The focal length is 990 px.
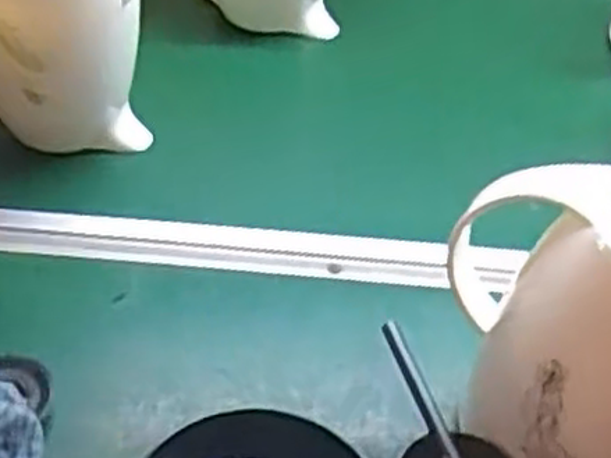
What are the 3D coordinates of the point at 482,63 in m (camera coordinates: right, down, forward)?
(0.164, -0.154, 0.929)

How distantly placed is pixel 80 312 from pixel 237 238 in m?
0.128

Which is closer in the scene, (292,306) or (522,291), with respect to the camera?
(522,291)

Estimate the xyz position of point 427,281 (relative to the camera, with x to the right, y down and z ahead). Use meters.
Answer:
(0.091, 0.040, 0.732)

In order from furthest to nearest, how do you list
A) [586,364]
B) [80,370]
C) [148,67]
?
[148,67] → [80,370] → [586,364]

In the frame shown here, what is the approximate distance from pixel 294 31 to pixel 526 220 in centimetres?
34.8

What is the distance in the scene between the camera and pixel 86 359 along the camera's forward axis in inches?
26.11

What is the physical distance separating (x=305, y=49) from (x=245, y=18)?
0.066m

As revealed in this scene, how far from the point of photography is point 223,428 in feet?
1.798

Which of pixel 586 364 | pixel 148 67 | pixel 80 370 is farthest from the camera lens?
pixel 148 67

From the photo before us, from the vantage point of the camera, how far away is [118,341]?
676 millimetres

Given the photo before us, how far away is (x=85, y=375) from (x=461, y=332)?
0.868ft

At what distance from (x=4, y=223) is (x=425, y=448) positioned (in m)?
0.354

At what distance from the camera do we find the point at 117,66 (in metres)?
0.748

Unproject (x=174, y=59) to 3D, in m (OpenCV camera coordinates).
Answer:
(-0.113, -0.146, 0.861)

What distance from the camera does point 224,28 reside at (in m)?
0.914

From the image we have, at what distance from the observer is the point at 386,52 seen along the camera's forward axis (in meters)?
0.918

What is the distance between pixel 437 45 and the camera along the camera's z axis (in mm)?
932

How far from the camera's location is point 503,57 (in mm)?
939

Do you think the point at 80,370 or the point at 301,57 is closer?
the point at 80,370

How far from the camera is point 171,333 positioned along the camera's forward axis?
68.6cm

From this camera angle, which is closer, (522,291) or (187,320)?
(522,291)

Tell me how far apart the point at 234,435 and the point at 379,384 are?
5.66 inches
